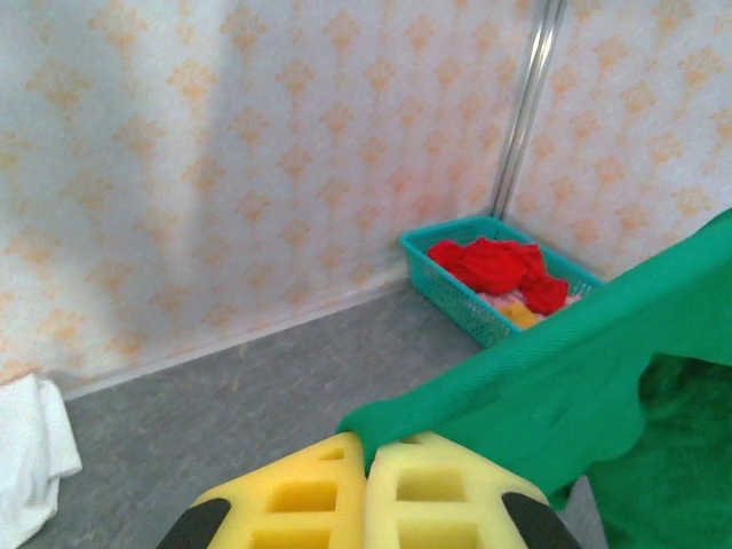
### If I'm looking through this camera, how far away is the spot at <205, 265> in mm? A rough figure will do.
I'd say 696 millimeters.

### For the spot at <191, 281> and the spot at <86, 238>, which is farther from the camera?
The spot at <191, 281> is the farther one.

### Depth reading at the spot at <241, 65> in mm? A rough figure will do.
I'd estimate 579 millimeters.

### In three-dimensional space, how far apart are the spot at <241, 65> and the spot at <86, 238> in mm? A rough figure will do.
Roughly 302 millimeters in a straight line.

